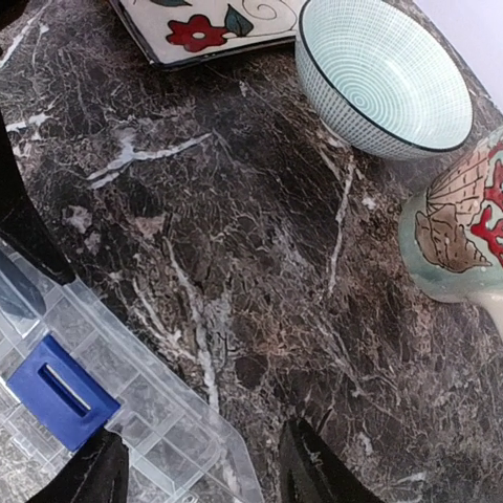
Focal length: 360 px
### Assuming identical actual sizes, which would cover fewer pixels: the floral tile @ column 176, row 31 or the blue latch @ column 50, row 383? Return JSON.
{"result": "the floral tile"}

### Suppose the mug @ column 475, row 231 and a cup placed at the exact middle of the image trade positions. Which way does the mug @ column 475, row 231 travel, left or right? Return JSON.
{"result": "left"}

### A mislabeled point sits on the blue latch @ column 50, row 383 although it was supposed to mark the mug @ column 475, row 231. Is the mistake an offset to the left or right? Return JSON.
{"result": "left"}

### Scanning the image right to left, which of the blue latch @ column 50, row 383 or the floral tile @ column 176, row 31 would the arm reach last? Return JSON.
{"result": "the blue latch"}

